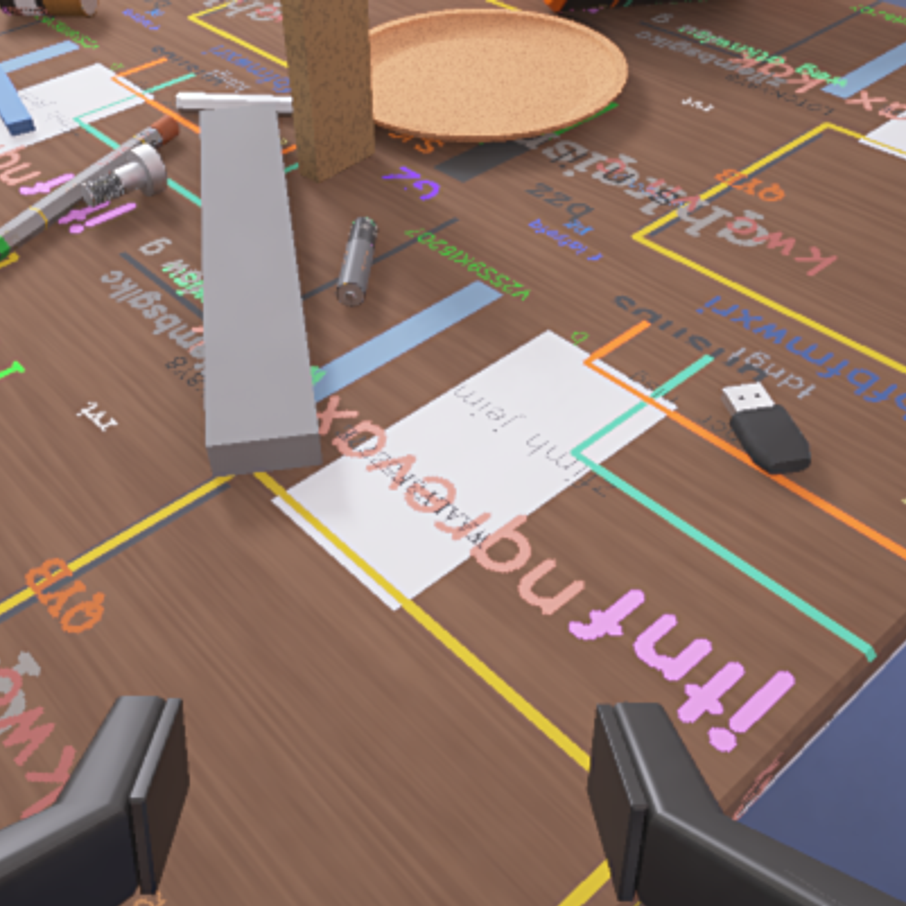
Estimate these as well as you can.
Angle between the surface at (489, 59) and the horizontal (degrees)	0 deg
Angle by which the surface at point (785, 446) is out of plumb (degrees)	85 deg
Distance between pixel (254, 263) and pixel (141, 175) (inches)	3.5 inches
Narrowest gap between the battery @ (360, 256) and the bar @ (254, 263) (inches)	0.5 inches
